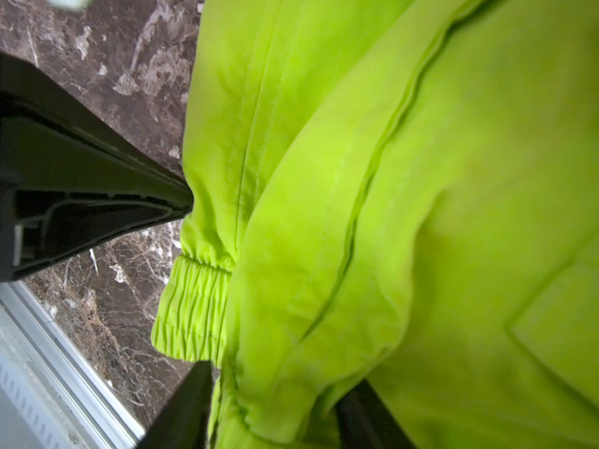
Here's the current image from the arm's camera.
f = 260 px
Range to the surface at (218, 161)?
4.8 in
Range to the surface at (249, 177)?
4.7 in
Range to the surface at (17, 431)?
9.8 in
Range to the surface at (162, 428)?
2.4 in
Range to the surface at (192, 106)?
4.8 in
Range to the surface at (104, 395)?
7.8 in
